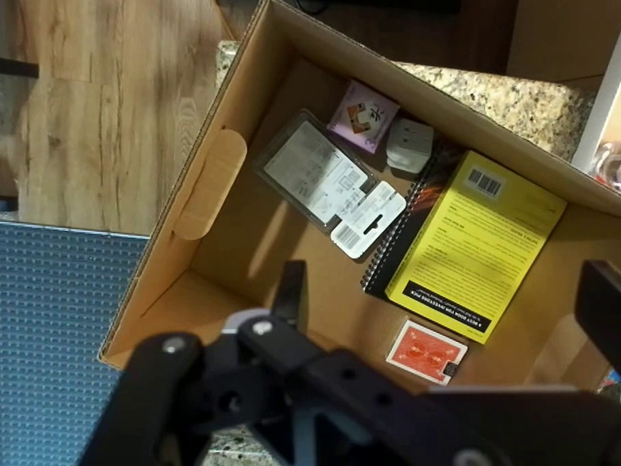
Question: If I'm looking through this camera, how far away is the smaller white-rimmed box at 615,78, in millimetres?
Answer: 572 mm

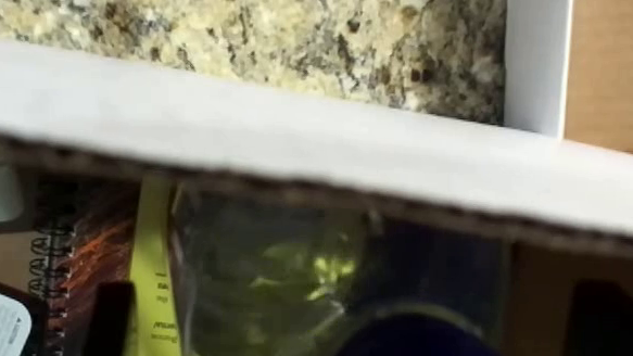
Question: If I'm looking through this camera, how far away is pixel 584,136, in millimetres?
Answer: 354 mm

